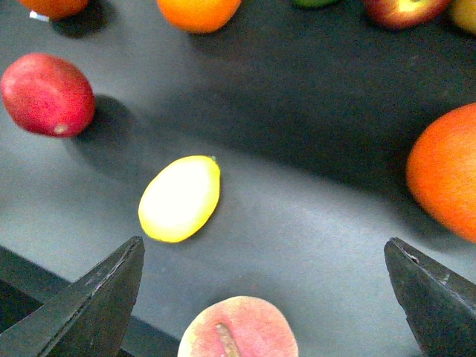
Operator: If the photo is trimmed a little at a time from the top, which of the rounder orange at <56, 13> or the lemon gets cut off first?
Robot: the rounder orange
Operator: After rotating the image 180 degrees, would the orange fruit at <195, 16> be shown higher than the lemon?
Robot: no
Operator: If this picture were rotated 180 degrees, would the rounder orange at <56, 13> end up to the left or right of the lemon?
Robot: right
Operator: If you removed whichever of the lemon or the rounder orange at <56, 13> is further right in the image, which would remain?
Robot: the rounder orange
